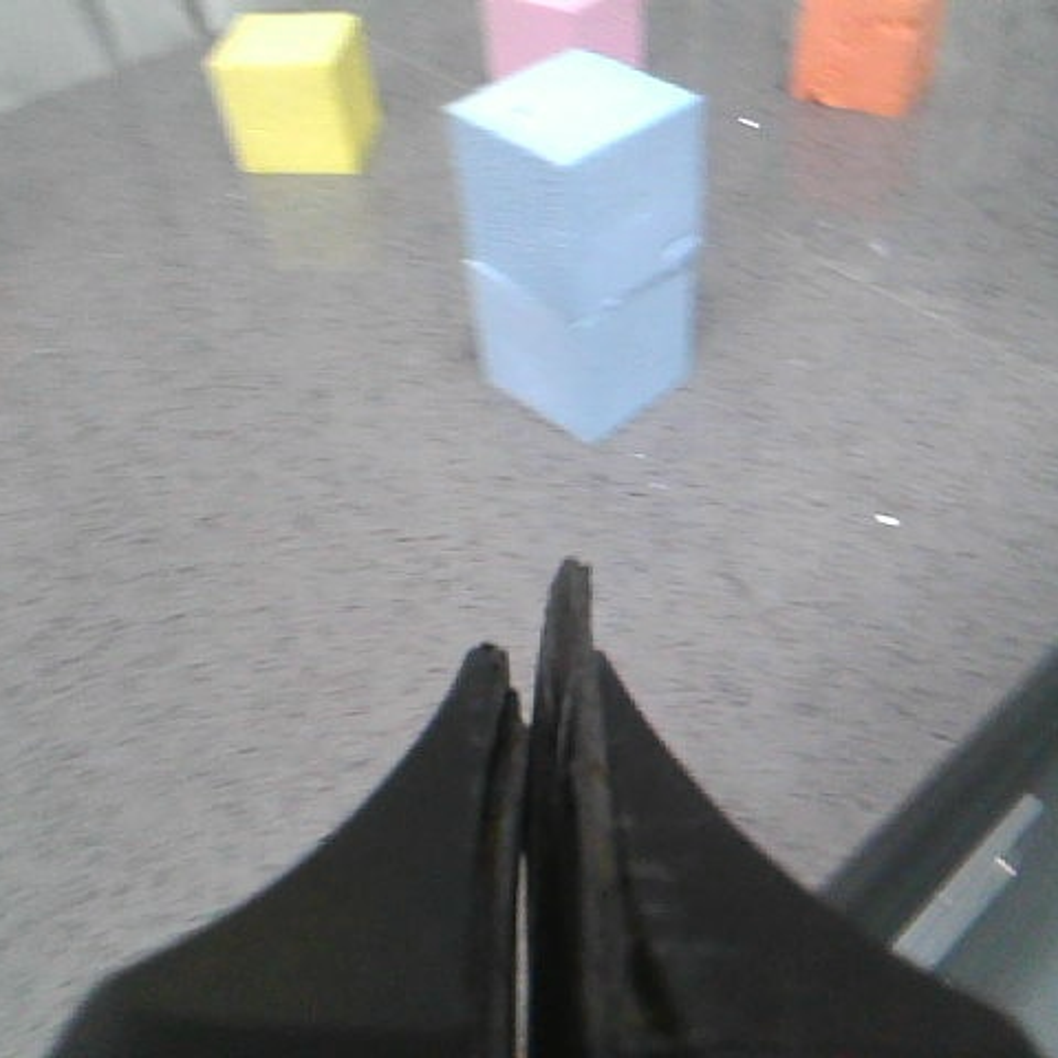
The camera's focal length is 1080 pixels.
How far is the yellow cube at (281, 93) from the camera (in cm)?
57.3
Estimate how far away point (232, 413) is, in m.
0.442
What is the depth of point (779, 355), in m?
0.443
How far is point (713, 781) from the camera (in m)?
0.310
